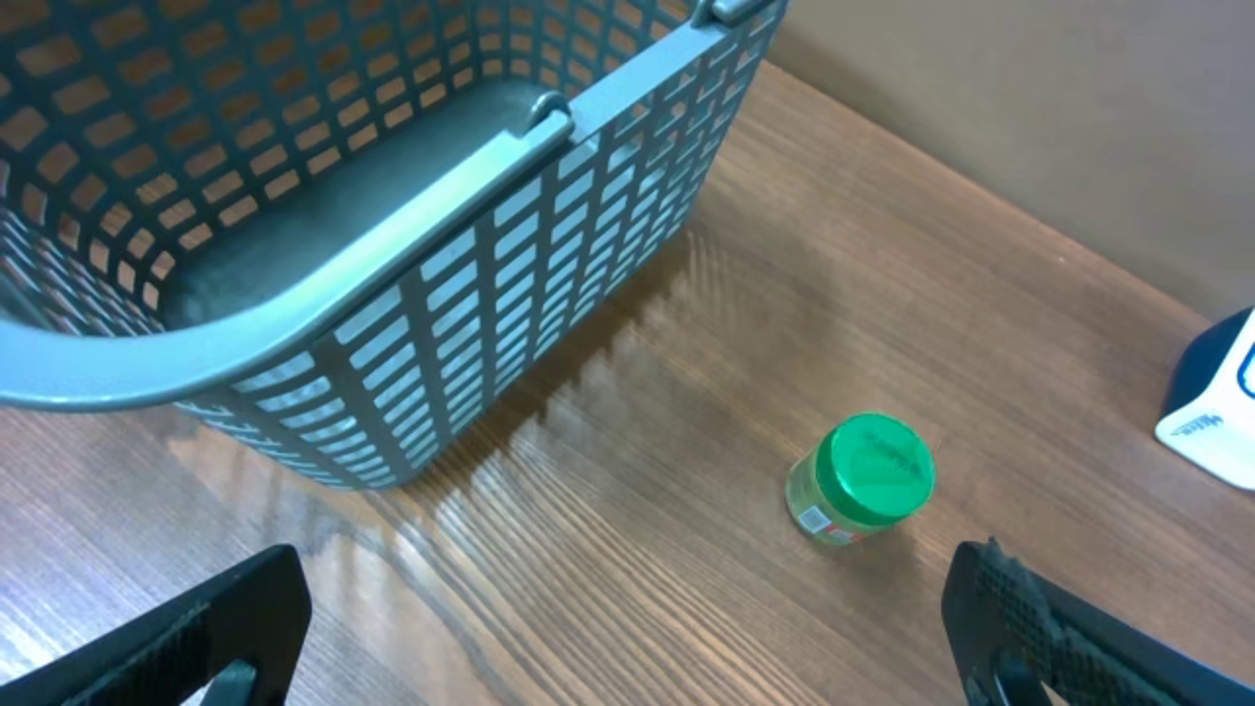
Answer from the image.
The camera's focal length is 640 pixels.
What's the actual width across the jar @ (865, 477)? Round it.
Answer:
Maybe 6 cm.
